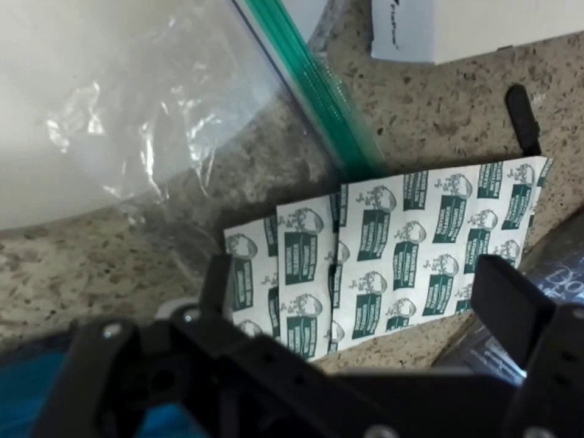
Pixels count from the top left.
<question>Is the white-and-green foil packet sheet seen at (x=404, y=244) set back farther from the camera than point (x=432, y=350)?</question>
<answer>Nope</answer>
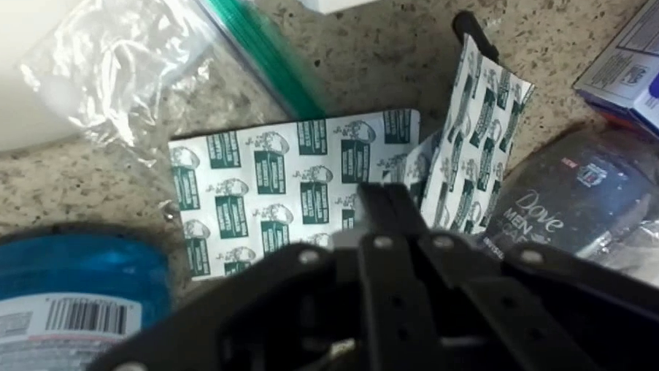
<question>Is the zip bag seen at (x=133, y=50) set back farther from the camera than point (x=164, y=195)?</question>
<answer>Nope</answer>
